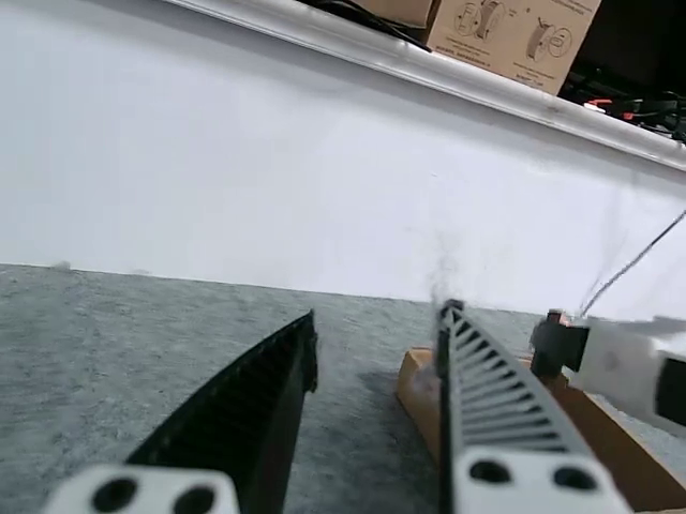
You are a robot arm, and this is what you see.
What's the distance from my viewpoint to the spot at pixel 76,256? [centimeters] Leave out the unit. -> 42.0
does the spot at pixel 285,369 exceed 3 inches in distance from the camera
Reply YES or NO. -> YES
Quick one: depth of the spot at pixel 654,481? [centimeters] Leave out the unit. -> 33.2
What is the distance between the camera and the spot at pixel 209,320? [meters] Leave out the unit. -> 0.410
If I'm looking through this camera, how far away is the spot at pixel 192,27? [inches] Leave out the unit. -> 14.9
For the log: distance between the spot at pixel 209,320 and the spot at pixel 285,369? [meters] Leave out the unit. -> 0.315
